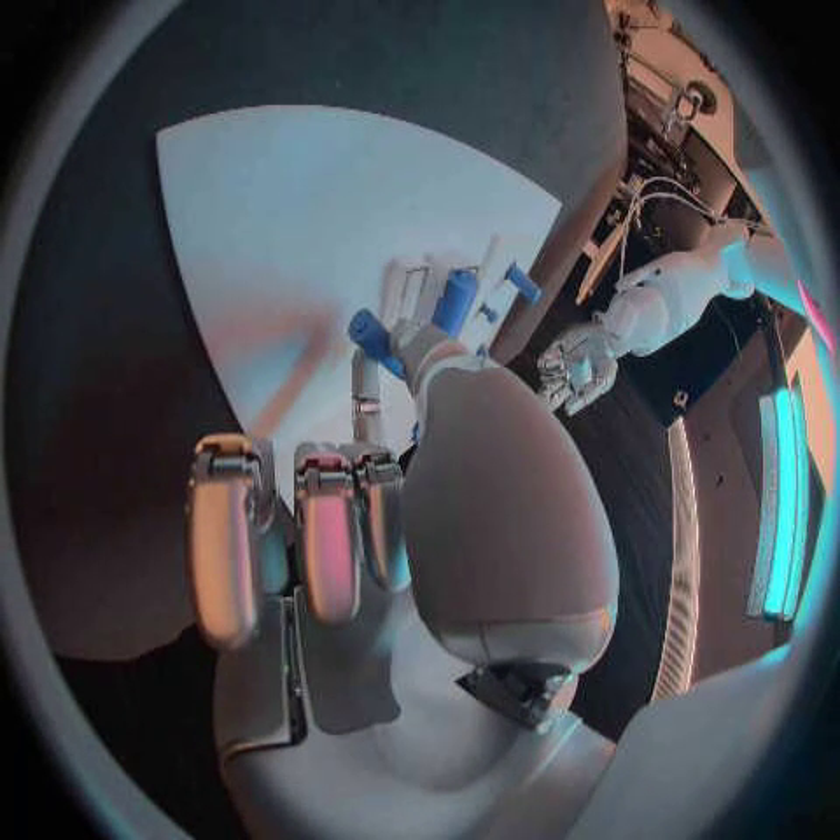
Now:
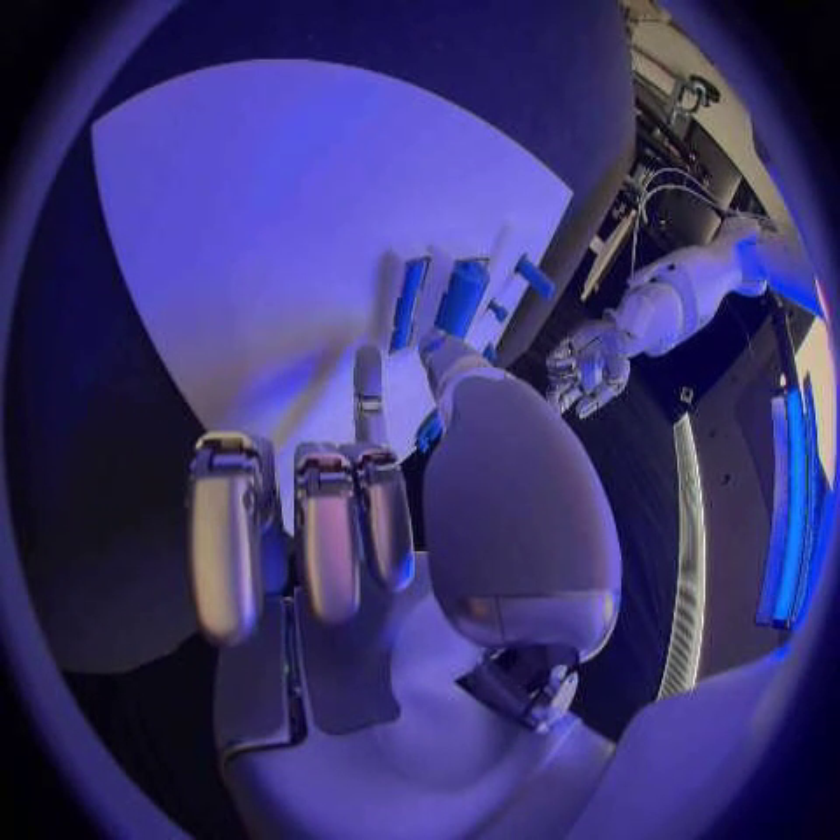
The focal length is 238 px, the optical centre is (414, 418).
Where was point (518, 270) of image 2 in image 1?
[508, 276]
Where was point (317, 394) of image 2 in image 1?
[325, 386]
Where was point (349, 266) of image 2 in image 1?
[357, 275]
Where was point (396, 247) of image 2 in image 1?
[397, 258]
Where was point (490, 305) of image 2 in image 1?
[482, 308]
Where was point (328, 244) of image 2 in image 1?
[341, 255]
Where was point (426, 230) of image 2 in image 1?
[422, 243]
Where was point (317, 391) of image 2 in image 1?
[326, 382]
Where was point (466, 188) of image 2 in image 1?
[458, 206]
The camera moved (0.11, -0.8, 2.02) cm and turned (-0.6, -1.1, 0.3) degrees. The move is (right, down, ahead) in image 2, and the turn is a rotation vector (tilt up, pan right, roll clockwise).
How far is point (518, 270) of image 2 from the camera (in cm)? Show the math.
In image 1: (508, 276)
Lens distortion: too large to triangulate
Depth by eye ≈ 21.6 cm
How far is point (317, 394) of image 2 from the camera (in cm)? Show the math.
In image 1: (325, 386)
Lens distortion: small
Corrected for the turn = (325, 386) rotated by (0.6, 1.1, -0.3) degrees = (330, 384)
Shift in x = 330 - 317 = 13 px
Pixels from centre = 330 - 414 = -84 px
Depth = (focal length * move right - pixels from centre * move ahead) / shift = (238 * 0.11 - (-84) * 2.02) / 13 = (26.18 - (-169.68)) / 13 = 195.86 / 13 = 15.1 cm
